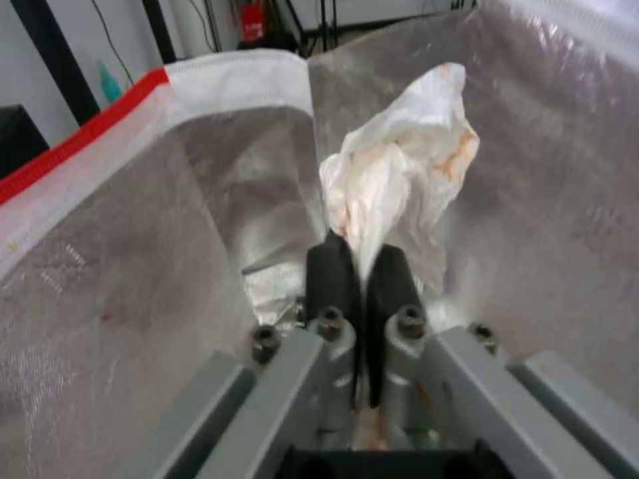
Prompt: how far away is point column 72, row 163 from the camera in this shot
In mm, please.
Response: about 183 millimetres

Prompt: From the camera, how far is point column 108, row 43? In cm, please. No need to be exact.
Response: about 93 centimetres

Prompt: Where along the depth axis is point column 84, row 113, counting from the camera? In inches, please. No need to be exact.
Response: about 31 inches

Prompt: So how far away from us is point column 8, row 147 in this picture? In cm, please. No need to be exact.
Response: about 59 centimetres

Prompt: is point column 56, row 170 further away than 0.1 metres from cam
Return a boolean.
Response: true

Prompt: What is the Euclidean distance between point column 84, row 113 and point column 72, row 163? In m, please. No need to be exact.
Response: about 0.77 metres

